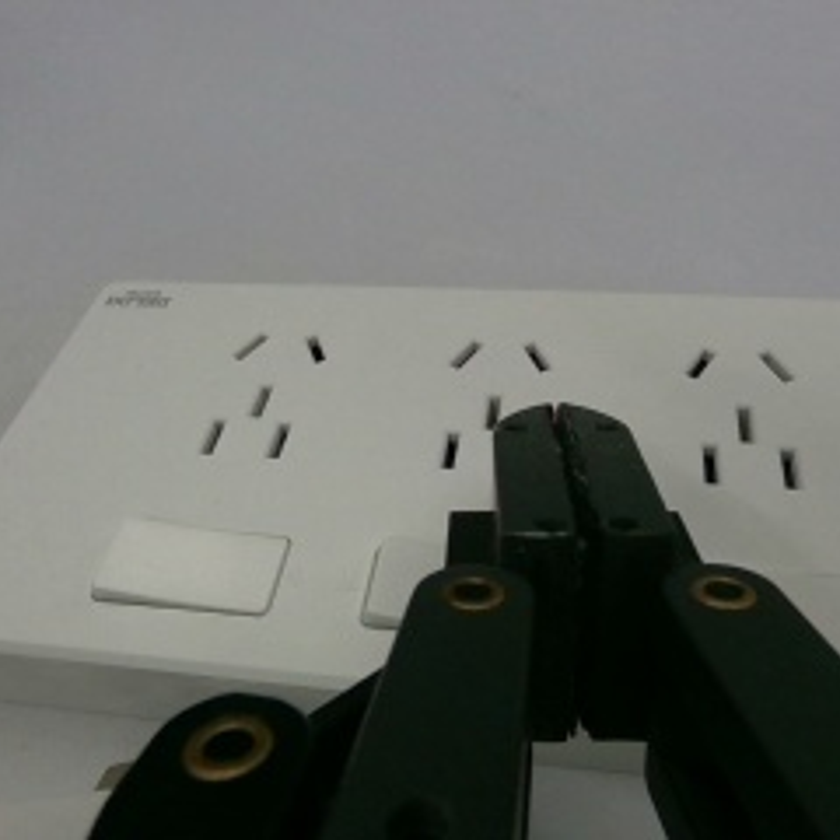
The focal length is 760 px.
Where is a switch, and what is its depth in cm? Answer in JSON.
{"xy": [176, 568], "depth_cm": 11.9}
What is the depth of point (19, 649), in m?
0.11
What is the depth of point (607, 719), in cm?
7.8
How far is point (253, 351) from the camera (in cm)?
15.0
